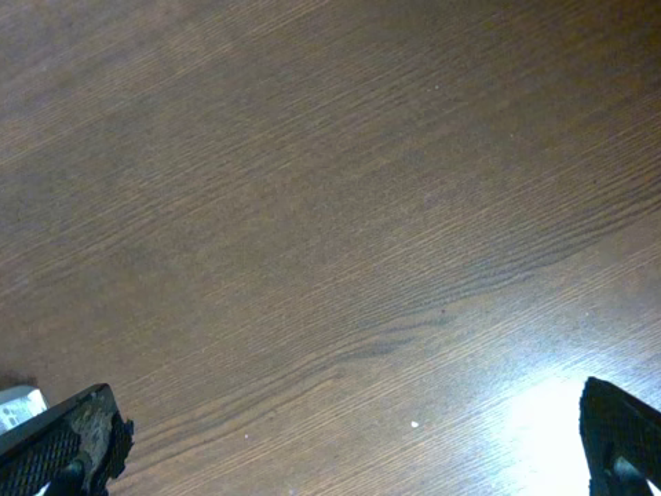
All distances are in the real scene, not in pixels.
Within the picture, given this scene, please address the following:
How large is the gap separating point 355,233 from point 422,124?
0.104 meters

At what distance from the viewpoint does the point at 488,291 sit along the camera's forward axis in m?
0.354

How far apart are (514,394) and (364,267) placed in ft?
0.505

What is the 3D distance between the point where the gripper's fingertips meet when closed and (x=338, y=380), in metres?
0.265

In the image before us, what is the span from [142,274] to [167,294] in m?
0.025

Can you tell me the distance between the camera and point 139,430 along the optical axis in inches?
13.75

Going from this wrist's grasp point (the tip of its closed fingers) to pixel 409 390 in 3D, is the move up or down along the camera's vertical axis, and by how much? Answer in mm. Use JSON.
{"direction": "down", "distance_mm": 77}

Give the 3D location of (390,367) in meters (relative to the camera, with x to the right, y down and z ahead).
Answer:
(0.047, 0.094, 0.351)

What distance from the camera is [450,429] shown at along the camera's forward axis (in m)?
0.348

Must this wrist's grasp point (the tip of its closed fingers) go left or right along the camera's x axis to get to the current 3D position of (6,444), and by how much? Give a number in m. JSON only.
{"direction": "left", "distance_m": 0.049}

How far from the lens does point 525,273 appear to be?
0.354 meters

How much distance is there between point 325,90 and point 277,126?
0.161ft

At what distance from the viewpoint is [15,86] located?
1.202 ft

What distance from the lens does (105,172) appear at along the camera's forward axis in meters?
0.362

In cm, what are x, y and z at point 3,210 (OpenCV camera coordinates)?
(-26.6, -3.1, 36.0)

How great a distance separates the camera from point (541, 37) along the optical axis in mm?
365

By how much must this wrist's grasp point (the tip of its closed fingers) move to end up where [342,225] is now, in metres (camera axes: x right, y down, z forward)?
(0.009, -0.053, 0.263)

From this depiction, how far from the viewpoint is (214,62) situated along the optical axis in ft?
1.202

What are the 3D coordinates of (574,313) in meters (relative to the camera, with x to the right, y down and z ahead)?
(0.194, 0.052, 0.352)

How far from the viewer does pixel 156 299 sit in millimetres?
355

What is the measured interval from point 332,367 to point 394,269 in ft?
0.299

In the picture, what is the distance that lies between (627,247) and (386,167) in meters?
0.204
